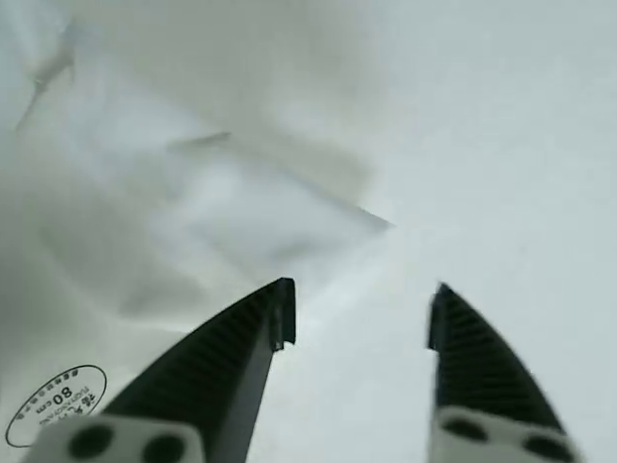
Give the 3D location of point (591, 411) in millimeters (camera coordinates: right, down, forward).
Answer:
(136, 87, 219)

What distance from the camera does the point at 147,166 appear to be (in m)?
0.17

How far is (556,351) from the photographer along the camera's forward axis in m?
0.21

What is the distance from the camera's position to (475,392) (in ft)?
0.28

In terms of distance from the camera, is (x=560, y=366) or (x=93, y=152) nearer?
(x=93, y=152)

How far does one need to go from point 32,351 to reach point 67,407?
0.03m

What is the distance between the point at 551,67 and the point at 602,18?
2.6 cm

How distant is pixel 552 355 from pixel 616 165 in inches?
3.46

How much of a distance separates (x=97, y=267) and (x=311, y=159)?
0.10m

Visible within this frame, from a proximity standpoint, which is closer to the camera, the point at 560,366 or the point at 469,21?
the point at 469,21

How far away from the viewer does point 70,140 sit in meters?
0.17

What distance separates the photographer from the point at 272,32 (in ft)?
0.53

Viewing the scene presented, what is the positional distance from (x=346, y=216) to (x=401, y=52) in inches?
2.56

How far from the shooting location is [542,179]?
184 millimetres

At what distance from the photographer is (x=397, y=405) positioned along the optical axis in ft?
0.69

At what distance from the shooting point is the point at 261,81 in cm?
16.5

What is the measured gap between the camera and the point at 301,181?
0.18 m

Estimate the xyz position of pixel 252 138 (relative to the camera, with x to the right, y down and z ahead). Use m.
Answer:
(-0.021, -0.035, 0.170)

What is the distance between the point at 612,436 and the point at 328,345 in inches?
6.05

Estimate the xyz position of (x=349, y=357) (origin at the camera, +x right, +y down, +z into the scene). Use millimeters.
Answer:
(18, 56, 200)
